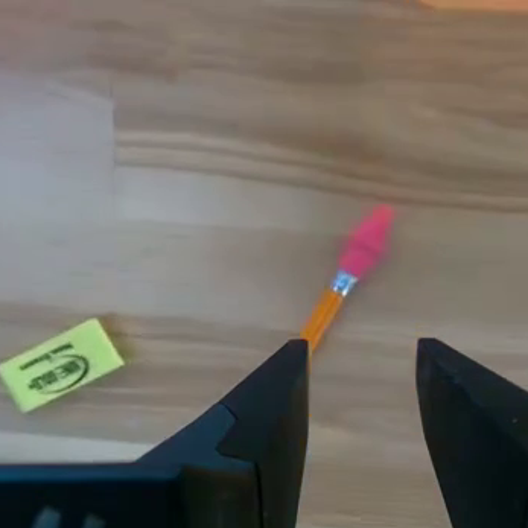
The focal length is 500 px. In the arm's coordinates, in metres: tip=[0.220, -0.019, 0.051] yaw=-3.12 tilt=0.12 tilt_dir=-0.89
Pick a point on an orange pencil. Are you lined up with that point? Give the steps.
Orange pencil: at (349, 274)
Going straight down, the gripper lands at: (366, 278)
Offset right in the picture ≈ -0.006 m
Offset up in the picture ≈ 0.002 m
Picture right, in the arm's axes = (cos(yaw), sin(yaw)) = (cos(-3.12), sin(-3.12)) = (-1.000, -0.022)
Picture up, in the arm's axes = (-sin(yaw), cos(yaw)) = (0.022, -1.000)
Move = offset right · picture right + offset up · picture up = -0.006 · (-1.000, -0.022) + 0.002 · (0.022, -1.000) = (0.006, -0.002) m
New position = tip + move = (0.220, -0.019) + (0.006, -0.002) = (0.226, -0.021) m
Distance to move = √(0.006² + (-0.002)²) = 0.006 m
Lined up (within 0.02 m)? 0.006 < 0.02, so yes
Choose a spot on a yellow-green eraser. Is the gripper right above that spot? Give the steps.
Yellow-green eraser: at (61, 365)
Going straight down, the gripper lands at: (366, 278)
Offset right in the picture ≈ -0.110 m
Offset up in the picture ≈ -0.033 m
Picture right, in the arm's axes = (cos(yaw), sin(yaw)) = (cos(-3.12), sin(-3.12)) = (-1.000, -0.022)
Picture up, in the arm's axes = (-sin(yaw), cos(yaw)) = (0.022, -1.000)
Move = offset right · picture right + offset up · picture up = -0.110 · (-1.000, -0.022) + (-0.033) · (0.022, -1.000) = (0.109, 0.035) m
New position = tip + move = (0.220, -0.019) + (0.109, 0.035) = (0.329, 0.016) m
Distance to move = √(0.109² + 0.035²) = 0.114 m
Lined up (within 0.02 m)? 0.114 ≥ 0.02, so no
